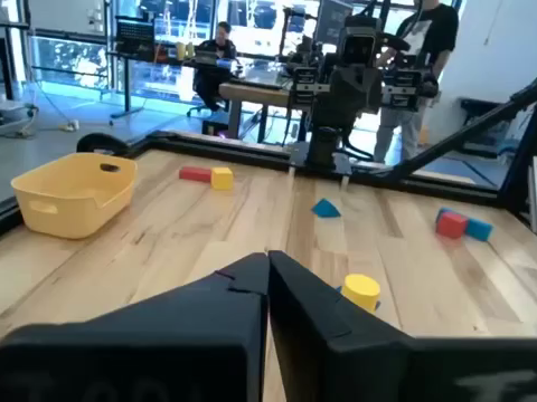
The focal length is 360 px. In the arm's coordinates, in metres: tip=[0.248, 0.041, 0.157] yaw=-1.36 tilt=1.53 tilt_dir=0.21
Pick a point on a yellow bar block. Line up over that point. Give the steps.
Yellow bar block: pixel (360, 286)
Going straight down, the gripper lands: below the picture
Gap right in the picture ≈ 0.110 m
Gap up in the picture ≈ 0.162 m
Picture right, in the arm's axes = (cos(yaw), sin(yaw)) = (cos(-1.36), sin(-1.36)) = (0.209, -0.978)
Picture up, in the arm's axes = (-sin(yaw), cos(yaw)) = (0.978, 0.209)
Move = gap right × picture right + gap up × picture up = 0.110 × (0.209, -0.978) + 0.162 × (0.978, 0.209) = (0.181, -0.074) m
Goal = tip + move = (0.248, 0.041) + (0.181, -0.074) = (0.429, -0.033) m
Length of the move = √(0.181² + (-0.074)²) = 0.196 m
Lined up before moving (within 0.02 m)? 0.196 ≥ 0.02, so no
